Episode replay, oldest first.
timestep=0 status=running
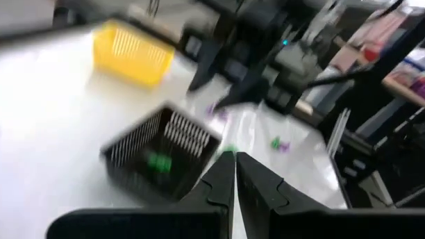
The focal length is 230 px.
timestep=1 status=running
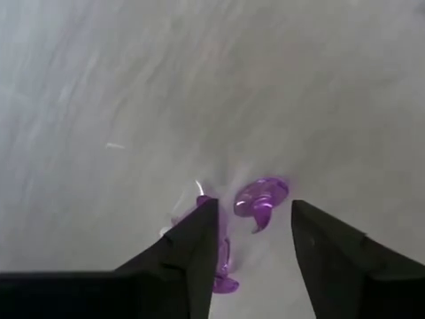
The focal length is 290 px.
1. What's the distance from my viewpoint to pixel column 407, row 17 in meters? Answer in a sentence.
The camera is separated from pixel column 407, row 17 by 0.09 m.
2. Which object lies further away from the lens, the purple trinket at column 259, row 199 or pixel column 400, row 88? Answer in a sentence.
In this photo, of the purple trinket at column 259, row 199 and pixel column 400, row 88, the more distant one is the purple trinket at column 259, row 199.
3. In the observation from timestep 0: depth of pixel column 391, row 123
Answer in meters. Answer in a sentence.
From the lens, pixel column 391, row 123 is about 2.08 m away.
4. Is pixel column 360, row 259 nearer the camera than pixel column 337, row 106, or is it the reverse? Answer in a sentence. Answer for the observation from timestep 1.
For pixel column 360, row 259 versus pixel column 337, row 106, closer to the camera is pixel column 360, row 259.
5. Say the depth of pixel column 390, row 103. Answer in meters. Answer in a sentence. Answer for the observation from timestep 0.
Pixel column 390, row 103 appears at a camera distance of 2.02 m.
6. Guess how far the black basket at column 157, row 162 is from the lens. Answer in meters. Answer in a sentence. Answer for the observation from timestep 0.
The z-distance from the camera to the black basket at column 157, row 162 is 0.33 m.
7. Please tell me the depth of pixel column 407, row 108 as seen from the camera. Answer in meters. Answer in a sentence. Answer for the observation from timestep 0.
The depth at pixel column 407, row 108 is 1.98 m.
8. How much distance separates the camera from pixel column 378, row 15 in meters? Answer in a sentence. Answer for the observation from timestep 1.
The z-distance from the camera to pixel column 378, row 15 is 0.09 m.
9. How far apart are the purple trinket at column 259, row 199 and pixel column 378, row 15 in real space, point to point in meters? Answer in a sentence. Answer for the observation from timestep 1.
The real-world distance between the purple trinket at column 259, row 199 and pixel column 378, row 15 is approximately 0.08 m.
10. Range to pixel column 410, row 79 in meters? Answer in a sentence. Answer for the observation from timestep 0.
The estimated depth of pixel column 410, row 79 from the camera is 1.91 m.
